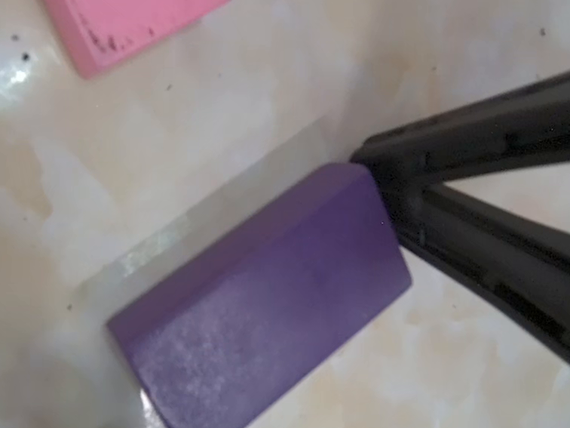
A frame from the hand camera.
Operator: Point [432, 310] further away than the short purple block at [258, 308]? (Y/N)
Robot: Y
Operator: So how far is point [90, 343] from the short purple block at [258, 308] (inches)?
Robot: 1.4 inches
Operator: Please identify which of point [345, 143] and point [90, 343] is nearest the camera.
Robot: point [90, 343]
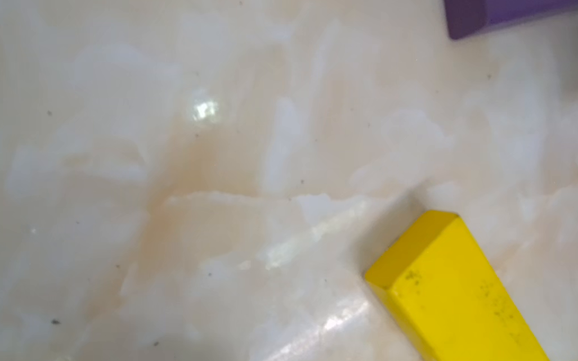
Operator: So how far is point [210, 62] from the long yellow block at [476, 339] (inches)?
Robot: 4.1 inches
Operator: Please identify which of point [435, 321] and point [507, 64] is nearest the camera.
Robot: point [435, 321]
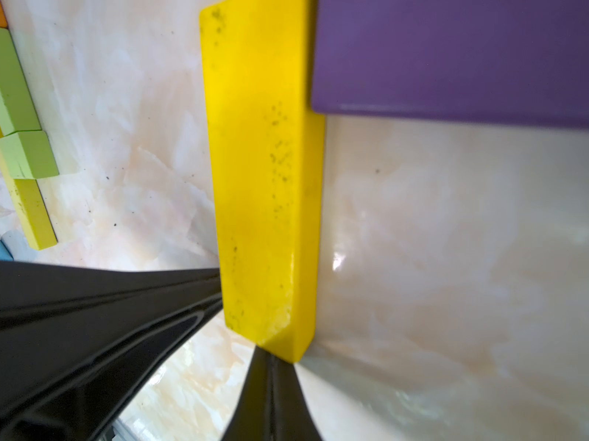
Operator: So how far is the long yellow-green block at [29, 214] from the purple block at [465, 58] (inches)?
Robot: 11.7 inches
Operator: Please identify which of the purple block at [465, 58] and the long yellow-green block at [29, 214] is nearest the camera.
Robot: the purple block
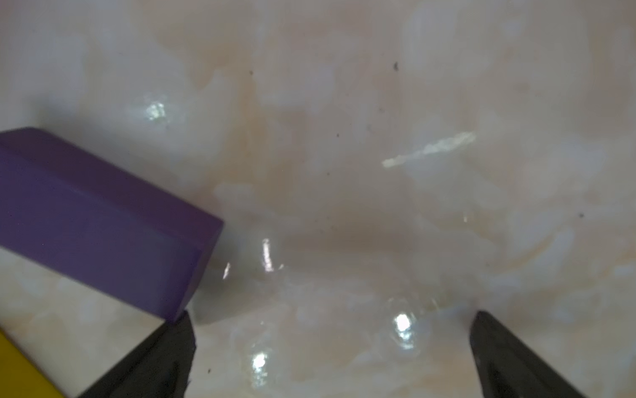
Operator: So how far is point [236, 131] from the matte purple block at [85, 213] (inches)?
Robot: 1.6 inches
